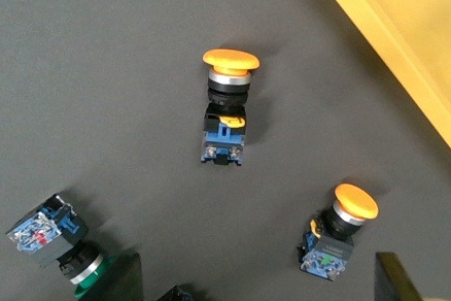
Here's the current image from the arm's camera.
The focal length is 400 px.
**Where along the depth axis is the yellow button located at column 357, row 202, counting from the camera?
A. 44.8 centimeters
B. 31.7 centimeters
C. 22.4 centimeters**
B. 31.7 centimeters

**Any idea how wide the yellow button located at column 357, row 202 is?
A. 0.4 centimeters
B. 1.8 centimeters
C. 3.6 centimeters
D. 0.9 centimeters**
C. 3.6 centimeters

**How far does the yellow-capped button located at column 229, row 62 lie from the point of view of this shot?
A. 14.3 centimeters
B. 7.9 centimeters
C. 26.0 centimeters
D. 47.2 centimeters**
C. 26.0 centimeters

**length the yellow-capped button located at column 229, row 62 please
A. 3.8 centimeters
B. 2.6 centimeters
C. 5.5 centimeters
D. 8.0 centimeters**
A. 3.8 centimeters

